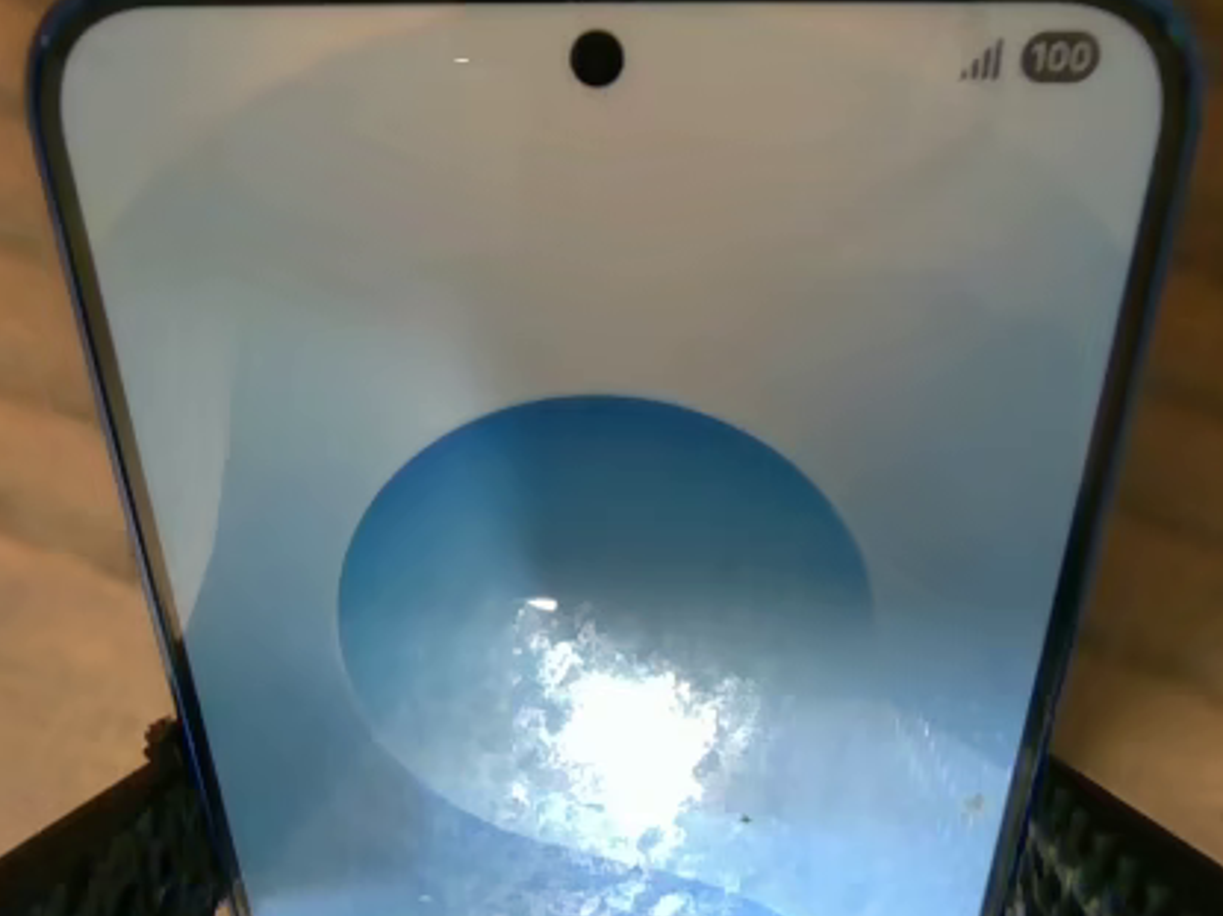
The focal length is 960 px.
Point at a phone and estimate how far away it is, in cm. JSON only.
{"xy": [617, 269], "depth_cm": 6.3}
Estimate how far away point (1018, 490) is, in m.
0.07
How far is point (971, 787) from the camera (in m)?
0.08
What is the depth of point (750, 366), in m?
0.07
